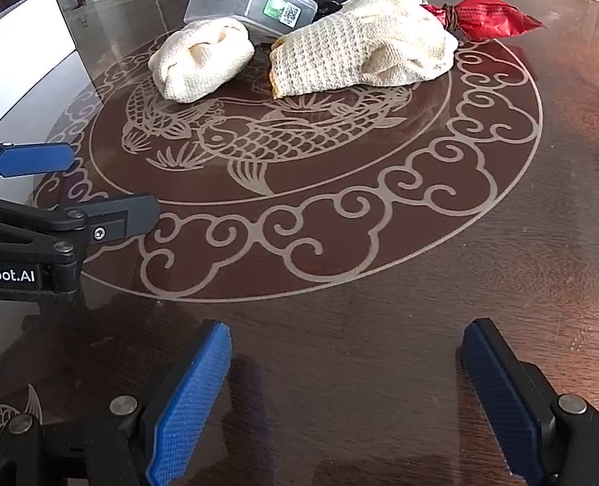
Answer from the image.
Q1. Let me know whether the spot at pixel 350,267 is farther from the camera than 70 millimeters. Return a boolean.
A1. true

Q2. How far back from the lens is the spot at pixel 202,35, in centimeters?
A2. Estimated at 19.5 centimeters.

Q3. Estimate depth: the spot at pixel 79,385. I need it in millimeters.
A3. Close to 133 millimeters.

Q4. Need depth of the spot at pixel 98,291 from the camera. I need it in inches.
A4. It's about 6.3 inches away.

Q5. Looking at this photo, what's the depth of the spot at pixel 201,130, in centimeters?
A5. 21.6 centimeters.

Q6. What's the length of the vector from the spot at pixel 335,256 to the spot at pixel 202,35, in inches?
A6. Best guess: 5.9 inches.

